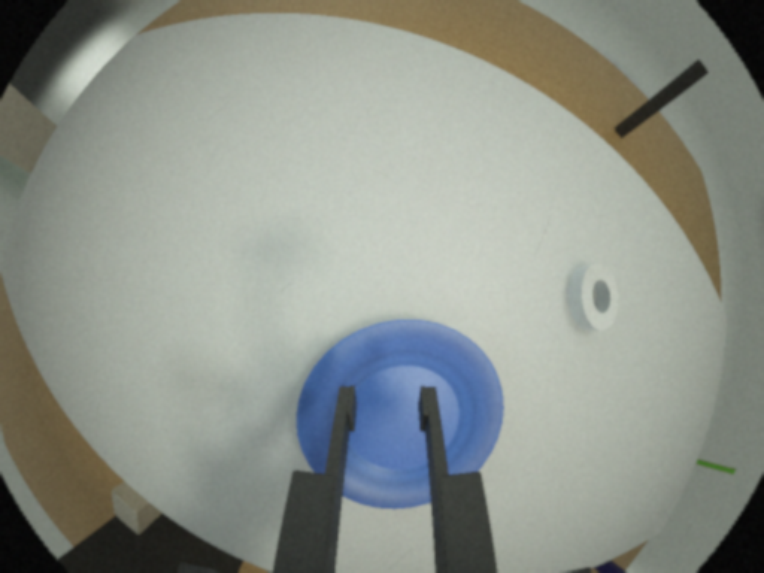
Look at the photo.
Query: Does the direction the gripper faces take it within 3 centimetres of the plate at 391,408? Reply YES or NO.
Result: NO
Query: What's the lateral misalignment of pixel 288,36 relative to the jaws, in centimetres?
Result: 13.1 centimetres to the left, roughly.
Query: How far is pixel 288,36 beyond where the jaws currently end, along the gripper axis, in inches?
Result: 10.9 inches from the fingertips.
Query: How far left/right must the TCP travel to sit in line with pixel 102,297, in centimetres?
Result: Best guess: 28.9 centimetres to the left.
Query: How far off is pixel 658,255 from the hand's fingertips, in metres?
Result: roughly 0.435 metres
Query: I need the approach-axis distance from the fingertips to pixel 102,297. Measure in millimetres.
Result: Roughly 55 millimetres.
